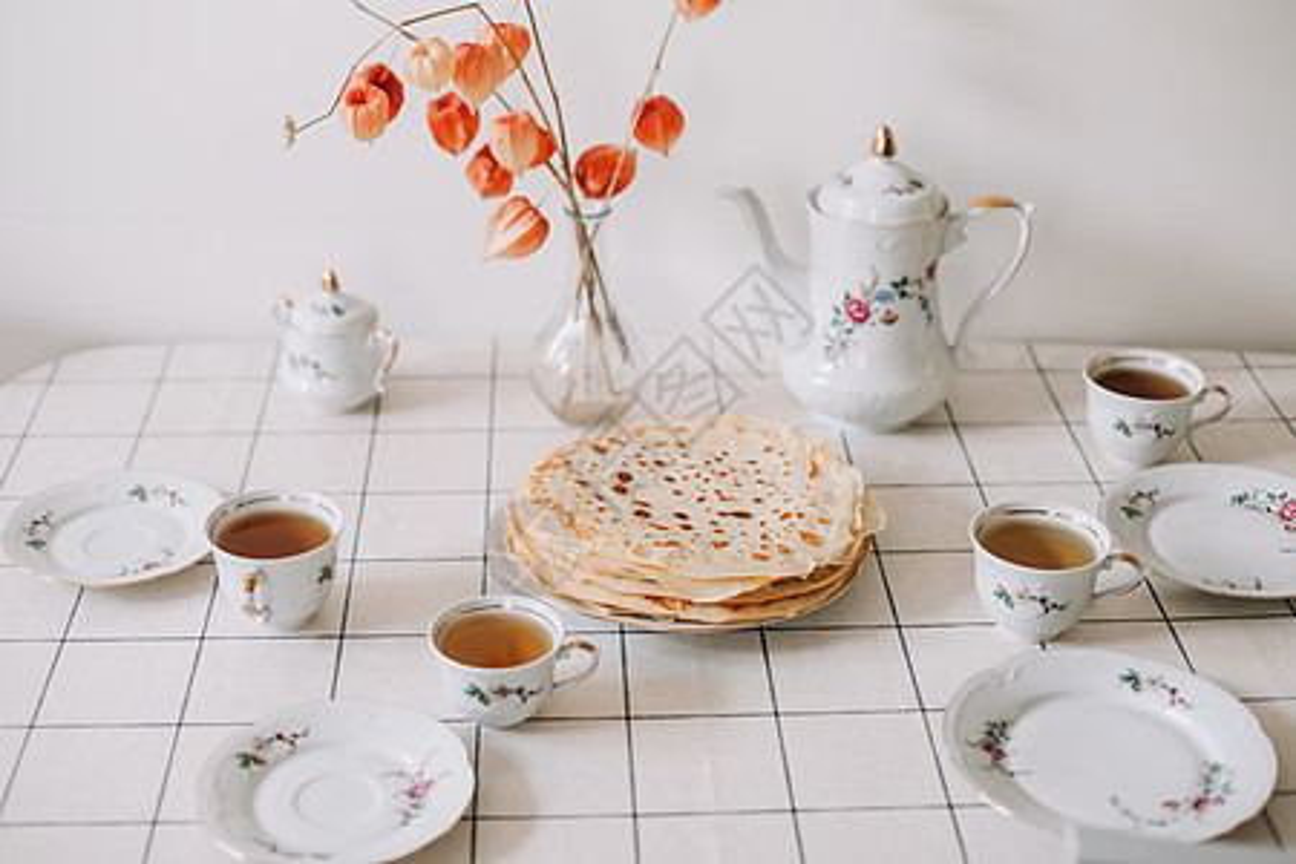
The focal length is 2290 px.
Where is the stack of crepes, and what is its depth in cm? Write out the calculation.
Pixel: (695, 522)
Edges: (511, 519), (882, 522)
Size in pixels = √((882 - 511)² + (522 - 519)²) = 371 px
Physical size ≈ 23.7 cm
Distance = focal length · physical size / size in pixels = 2290 · 23.7 / 371 = 146.3 cm
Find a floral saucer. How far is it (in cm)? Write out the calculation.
Pixel: (1110, 744)
Edges: (946, 718), (1277, 773)
Size in pixels = √((1277 - 946)² + (773 - 718)²) = 336 px
Physical size ≈ 19.5 cm
Distance = focal length · physical size / size in pixels = 2290 · 19.5 / 336 = 132.9 cm
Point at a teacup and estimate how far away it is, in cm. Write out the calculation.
Pixel: (505, 658)
Edges: (427, 643), (597, 666)
Size in pixels = √((597 - 427)² + (666 - 643)²) = 172 px
Physical size ≈ 10.2 cm
Distance = focal length · physical size / size in pixels = 2290 · 10.2 / 172 = 135.8 cm
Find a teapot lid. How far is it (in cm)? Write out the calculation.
Pixel: (879, 188)
Edges: (819, 188), (943, 194)
Size in pixels = √((943 - 819)² + (194 - 188)²) = 124 px
Physical size ≈ 8.4 cm
Distance = focal length · physical size / size in pixels = 2290 · 8.4 / 124 = 155.1 cm
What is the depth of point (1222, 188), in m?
1.718
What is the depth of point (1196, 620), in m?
1.442
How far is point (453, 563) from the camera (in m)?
1.490
